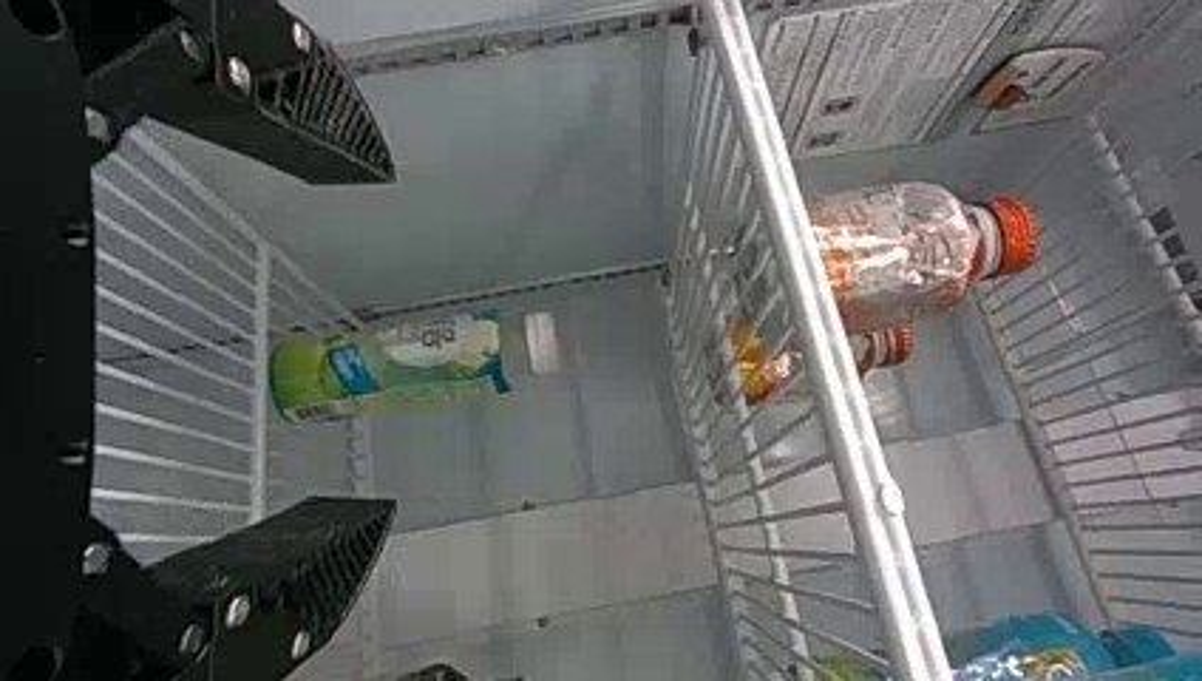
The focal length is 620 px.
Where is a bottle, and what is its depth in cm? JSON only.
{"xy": [911, 245], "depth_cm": 26.3}
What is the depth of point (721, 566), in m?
0.486
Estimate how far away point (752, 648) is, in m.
0.461
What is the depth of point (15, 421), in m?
0.071
